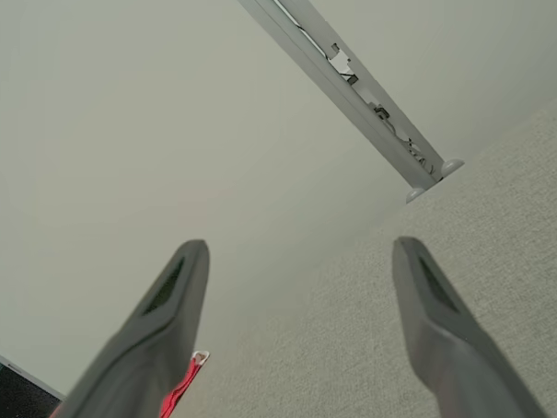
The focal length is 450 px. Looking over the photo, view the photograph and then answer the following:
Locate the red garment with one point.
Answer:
(179, 389)

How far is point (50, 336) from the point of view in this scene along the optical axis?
1019 millimetres

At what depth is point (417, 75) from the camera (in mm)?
658

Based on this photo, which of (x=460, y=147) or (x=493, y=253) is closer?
(x=493, y=253)

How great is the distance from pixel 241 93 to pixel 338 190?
0.22m

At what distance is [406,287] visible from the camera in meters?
0.09

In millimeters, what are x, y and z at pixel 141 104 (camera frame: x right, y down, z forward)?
(-219, -167, 735)

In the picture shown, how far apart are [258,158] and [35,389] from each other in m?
1.61

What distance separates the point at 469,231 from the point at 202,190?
0.54 metres

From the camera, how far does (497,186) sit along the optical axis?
0.36 m

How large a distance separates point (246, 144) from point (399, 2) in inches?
12.11

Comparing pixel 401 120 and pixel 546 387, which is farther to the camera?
pixel 401 120

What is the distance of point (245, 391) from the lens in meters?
0.41

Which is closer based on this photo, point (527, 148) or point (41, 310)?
point (527, 148)

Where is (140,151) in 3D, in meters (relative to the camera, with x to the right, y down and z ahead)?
(-0.232, -0.097, 0.774)

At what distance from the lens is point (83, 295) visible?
948 millimetres

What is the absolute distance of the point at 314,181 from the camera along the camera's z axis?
0.76 meters

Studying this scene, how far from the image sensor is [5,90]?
75.7cm
